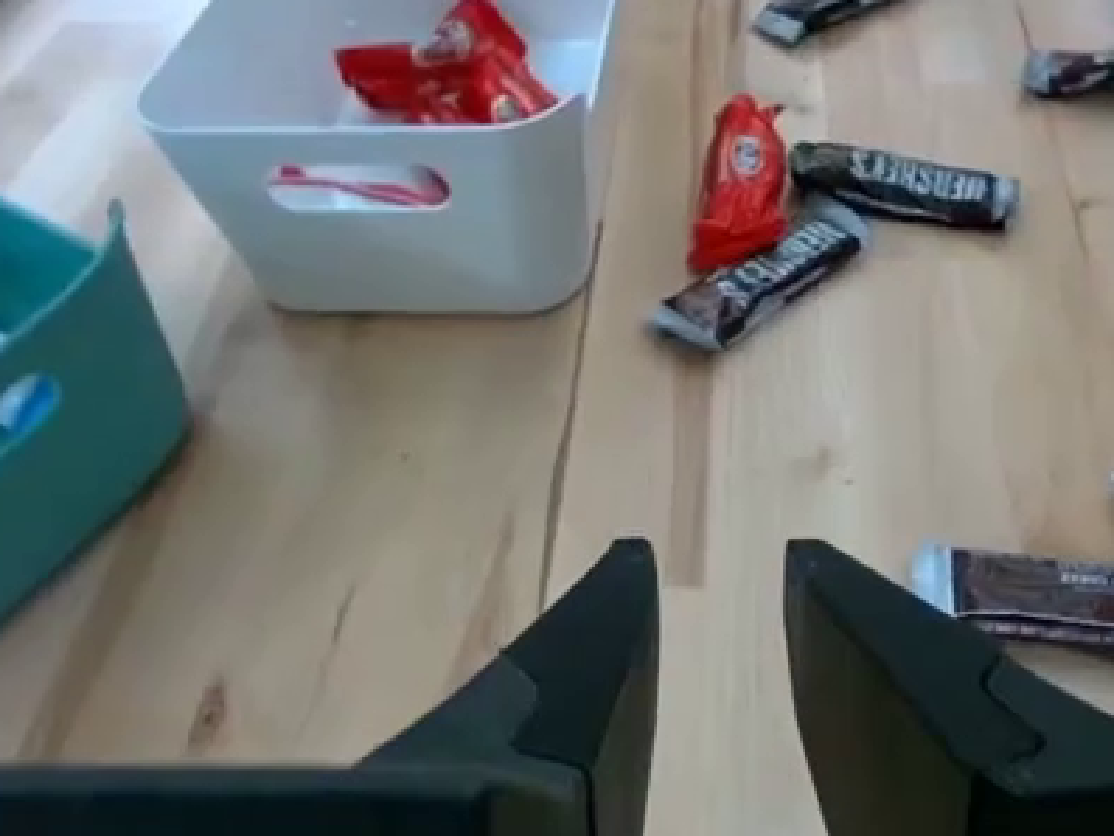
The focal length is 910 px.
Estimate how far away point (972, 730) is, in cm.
6.2
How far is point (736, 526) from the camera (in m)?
0.26
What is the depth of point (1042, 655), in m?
0.23
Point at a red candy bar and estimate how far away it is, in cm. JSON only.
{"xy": [739, 223], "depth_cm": 31.5}
